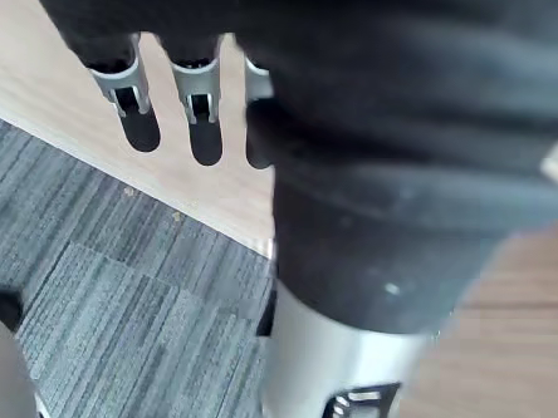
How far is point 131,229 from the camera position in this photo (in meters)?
0.590

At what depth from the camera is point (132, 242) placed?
0.586 m

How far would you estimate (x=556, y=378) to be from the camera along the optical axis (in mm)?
425

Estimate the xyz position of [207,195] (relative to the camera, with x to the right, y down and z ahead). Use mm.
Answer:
(-113, -22, 597)

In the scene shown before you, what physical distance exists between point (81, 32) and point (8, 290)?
55.8 centimetres

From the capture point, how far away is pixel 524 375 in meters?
0.452

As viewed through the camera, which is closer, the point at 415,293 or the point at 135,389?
the point at 415,293

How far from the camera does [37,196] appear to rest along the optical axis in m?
0.542

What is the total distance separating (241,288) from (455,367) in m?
0.336

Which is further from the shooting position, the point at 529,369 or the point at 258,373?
the point at 258,373

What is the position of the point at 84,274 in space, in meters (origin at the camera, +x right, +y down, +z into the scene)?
(-0.290, 0.097, 0.544)

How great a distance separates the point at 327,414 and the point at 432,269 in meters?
0.030

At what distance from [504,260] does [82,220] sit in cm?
60.1

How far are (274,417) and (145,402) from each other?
566 millimetres

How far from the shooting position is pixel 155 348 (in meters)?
0.562

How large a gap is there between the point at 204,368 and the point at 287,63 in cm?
61.4

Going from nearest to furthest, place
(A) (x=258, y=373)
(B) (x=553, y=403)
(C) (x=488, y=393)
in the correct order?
(B) (x=553, y=403) → (C) (x=488, y=393) → (A) (x=258, y=373)

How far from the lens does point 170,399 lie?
553 mm

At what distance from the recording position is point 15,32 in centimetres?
52.1

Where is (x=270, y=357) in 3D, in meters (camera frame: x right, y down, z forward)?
(-0.002, 0.027, 0.068)

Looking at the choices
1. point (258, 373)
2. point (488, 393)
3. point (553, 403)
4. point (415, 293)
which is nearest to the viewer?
point (415, 293)

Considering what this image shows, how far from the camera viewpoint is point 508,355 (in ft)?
1.560
